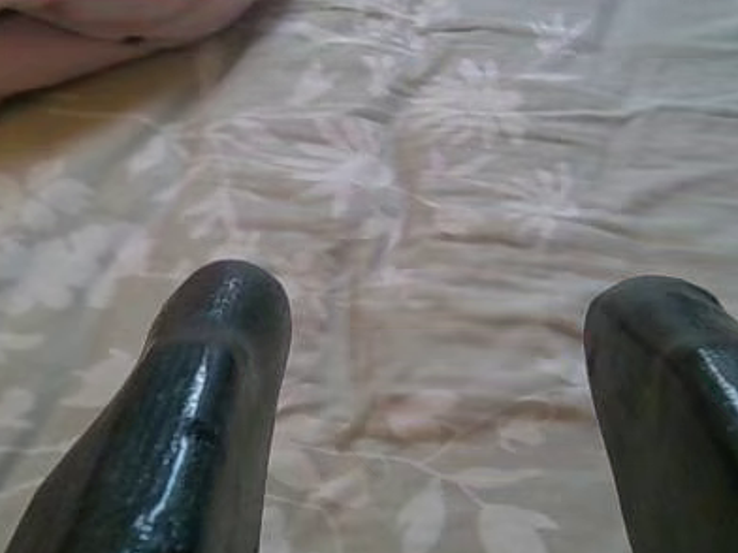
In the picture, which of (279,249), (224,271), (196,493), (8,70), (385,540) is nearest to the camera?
(196,493)

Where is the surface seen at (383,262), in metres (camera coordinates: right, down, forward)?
(0.007, -0.008, 0.409)

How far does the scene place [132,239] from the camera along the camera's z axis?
0.422 m

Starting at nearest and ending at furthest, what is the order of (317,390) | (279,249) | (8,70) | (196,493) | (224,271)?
1. (196,493)
2. (224,271)
3. (317,390)
4. (279,249)
5. (8,70)

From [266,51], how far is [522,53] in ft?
0.588

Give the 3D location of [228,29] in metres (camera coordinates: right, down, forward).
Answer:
(-0.102, -0.179, 0.541)

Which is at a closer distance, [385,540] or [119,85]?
[385,540]

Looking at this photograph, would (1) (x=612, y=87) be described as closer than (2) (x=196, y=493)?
No

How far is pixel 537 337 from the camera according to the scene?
1.229 ft

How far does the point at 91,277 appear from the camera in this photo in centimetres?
40.6

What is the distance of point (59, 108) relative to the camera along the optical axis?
487mm

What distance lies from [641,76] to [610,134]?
6.5 centimetres

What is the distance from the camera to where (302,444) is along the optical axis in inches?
13.51

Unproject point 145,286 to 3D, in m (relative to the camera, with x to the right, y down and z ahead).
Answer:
(-0.119, 0.006, 0.402)

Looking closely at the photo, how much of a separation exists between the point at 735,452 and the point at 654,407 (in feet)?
0.057

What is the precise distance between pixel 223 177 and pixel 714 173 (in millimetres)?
295

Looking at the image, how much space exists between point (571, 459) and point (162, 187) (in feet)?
0.908

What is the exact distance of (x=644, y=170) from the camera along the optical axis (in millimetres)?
448

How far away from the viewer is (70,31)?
478 mm

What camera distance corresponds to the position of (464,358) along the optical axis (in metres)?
0.368

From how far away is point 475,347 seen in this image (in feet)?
1.222

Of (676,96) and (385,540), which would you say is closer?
(385,540)

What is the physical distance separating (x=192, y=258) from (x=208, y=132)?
103 mm
